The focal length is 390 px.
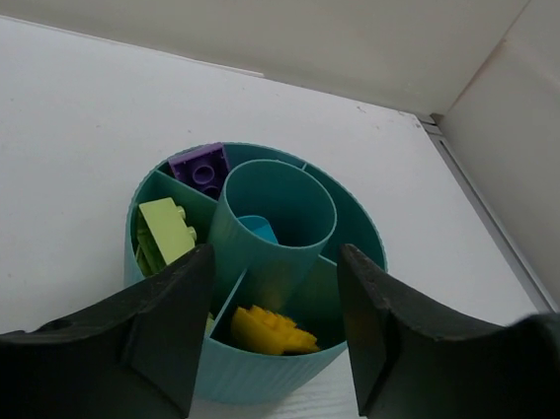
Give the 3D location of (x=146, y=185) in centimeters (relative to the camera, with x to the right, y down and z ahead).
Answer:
(-7.4, -1.3, 21.7)

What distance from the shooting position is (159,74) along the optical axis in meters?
0.459

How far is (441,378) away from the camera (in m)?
0.052

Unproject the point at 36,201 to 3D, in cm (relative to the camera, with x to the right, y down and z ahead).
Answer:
(-18.3, -0.6, 29.2)

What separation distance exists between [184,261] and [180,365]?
0.031 meters

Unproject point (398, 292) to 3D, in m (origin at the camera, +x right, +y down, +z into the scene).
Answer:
(0.029, 0.020, 0.093)

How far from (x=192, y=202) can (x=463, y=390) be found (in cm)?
19.1

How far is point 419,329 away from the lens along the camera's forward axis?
6.5cm

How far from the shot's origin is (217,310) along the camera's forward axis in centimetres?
21.3

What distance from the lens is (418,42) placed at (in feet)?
1.865

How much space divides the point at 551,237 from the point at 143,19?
58.5 centimetres

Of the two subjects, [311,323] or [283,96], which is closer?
[311,323]

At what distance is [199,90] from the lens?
46.3cm

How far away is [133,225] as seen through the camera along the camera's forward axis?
203mm

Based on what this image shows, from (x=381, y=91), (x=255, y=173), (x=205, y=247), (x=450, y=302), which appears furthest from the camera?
(x=381, y=91)

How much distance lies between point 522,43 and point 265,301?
0.576 metres

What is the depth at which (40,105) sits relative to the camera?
0.360 meters

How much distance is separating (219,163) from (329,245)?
0.339 ft

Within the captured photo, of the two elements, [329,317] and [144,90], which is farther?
[144,90]

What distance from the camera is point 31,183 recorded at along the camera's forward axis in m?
0.301

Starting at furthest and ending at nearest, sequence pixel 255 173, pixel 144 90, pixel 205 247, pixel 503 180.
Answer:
1. pixel 503 180
2. pixel 144 90
3. pixel 255 173
4. pixel 205 247

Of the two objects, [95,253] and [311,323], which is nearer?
[311,323]

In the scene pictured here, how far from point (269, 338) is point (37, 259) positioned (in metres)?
0.181
